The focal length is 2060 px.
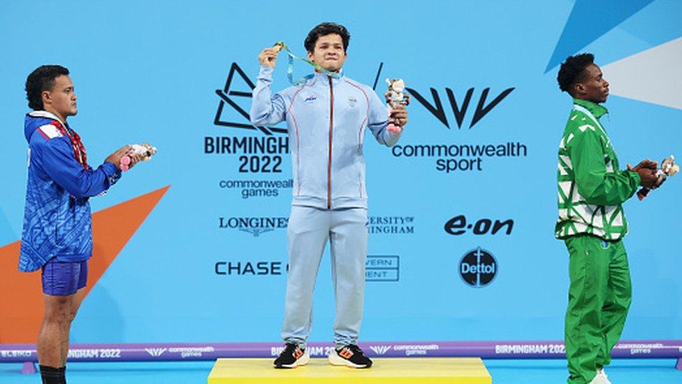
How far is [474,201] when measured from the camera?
1329cm

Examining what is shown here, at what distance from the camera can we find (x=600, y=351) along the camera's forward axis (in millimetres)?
9937

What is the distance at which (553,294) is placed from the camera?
1332 cm

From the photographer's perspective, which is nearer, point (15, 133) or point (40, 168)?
point (40, 168)

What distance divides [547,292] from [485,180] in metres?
0.83

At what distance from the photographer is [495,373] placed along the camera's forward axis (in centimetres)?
1235

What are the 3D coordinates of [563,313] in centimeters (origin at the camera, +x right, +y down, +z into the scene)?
(144, 78, 1334)

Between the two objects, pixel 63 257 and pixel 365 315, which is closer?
pixel 63 257

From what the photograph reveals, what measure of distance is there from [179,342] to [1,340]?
45.5 inches

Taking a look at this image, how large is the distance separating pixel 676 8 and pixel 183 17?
318 cm

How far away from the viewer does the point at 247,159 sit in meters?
13.2

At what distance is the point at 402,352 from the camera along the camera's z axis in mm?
12500

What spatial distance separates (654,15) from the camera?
1331cm

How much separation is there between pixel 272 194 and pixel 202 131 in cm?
60

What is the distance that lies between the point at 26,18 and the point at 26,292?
1.76 m

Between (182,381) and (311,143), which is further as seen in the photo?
(182,381)

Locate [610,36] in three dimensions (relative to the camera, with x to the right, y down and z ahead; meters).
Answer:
(1.73, -1.00, 13.26)

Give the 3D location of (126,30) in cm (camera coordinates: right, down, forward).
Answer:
(-138, -103, 1320)

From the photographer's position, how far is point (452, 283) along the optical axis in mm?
13328

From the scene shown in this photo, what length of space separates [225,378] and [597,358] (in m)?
2.04

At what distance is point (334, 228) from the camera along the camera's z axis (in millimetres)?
9289
